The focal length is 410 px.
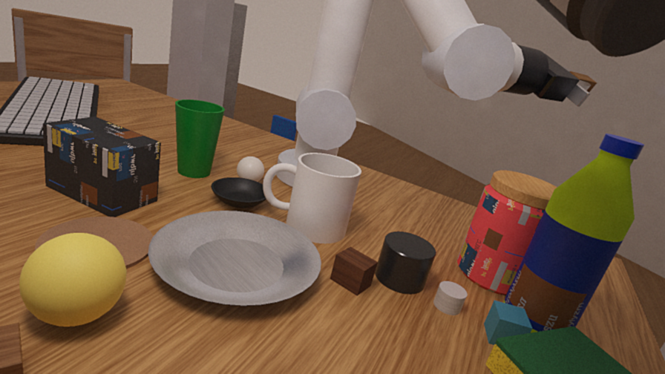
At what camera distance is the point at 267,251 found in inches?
17.59

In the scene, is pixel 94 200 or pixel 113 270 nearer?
pixel 113 270

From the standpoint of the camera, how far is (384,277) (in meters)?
0.439

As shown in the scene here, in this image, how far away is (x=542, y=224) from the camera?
1.290ft

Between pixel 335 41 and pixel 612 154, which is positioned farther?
pixel 335 41

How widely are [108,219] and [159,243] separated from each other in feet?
0.283

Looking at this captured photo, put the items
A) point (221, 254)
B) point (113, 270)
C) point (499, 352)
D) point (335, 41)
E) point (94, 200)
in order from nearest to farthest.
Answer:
point (113, 270)
point (499, 352)
point (221, 254)
point (94, 200)
point (335, 41)

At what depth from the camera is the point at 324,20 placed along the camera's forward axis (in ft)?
1.866

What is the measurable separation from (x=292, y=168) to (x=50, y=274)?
0.275 meters

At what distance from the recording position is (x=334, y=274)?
0.426m

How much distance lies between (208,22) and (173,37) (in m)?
0.195

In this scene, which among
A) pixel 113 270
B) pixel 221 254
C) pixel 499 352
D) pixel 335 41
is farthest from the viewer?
pixel 335 41

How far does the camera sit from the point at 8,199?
43.9 centimetres

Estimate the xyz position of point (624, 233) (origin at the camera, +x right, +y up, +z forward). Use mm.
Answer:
(255, -41, 360)

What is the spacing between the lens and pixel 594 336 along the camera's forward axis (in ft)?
1.436

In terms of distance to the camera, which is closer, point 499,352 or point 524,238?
point 499,352

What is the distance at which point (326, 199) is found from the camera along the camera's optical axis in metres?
0.472

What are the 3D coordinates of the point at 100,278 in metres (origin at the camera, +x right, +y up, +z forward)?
(-0.161, -0.064, 0.286)

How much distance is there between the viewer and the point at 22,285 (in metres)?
0.276

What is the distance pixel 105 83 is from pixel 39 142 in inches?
17.57

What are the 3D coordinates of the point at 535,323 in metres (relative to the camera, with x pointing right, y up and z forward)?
(0.196, -0.131, 0.398)

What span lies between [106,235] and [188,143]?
7.42 inches

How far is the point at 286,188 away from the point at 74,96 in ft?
1.529
